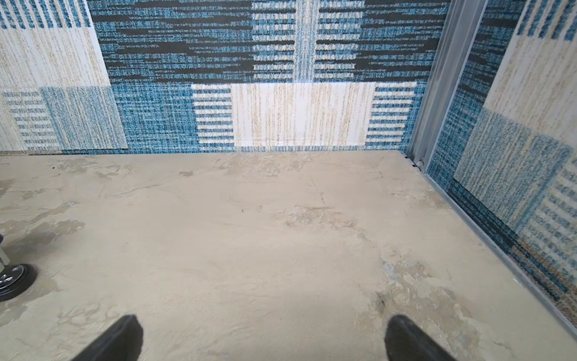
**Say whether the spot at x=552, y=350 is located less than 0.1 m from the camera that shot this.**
No.

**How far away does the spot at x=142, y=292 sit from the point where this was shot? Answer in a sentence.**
The spot at x=142, y=292 is at a depth of 0.226 m.

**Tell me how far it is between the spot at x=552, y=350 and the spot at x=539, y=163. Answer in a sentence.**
A straight line from the spot at x=552, y=350 to the spot at x=539, y=163 would be 0.195 m long.

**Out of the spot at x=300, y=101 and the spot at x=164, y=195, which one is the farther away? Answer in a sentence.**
Between the spot at x=300, y=101 and the spot at x=164, y=195, the greater distance from the camera belongs to the spot at x=300, y=101.

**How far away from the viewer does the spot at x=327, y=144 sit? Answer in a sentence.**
The spot at x=327, y=144 appears at a camera distance of 0.515 m.

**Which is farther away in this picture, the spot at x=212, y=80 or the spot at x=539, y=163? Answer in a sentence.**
Between the spot at x=212, y=80 and the spot at x=539, y=163, the one lying at greater depth is the spot at x=212, y=80.

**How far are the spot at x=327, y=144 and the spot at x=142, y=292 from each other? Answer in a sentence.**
The spot at x=327, y=144 and the spot at x=142, y=292 are 0.394 m apart.

